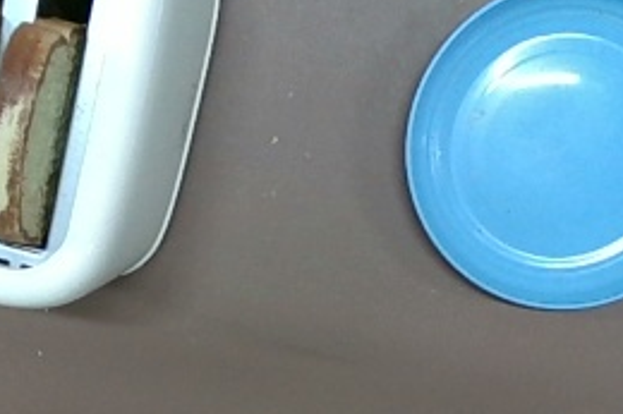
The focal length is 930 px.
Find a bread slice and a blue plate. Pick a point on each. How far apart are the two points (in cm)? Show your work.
Bread slice: pixel (29, 99), depth ≈ 40.0 cm
Blue plate: pixel (573, 113), depth ≈ 57.3 cm
Gap in the image plane ≈ 29.1 cm
Depth gap = 57.3 − 40.0 = 17.3 cm
Distance = √(gap in the image plane² + depth gap²) = √(29.1² + 17.3²) = 33.9 cm
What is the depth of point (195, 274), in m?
0.62
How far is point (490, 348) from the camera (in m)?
0.62
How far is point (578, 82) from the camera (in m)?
0.57
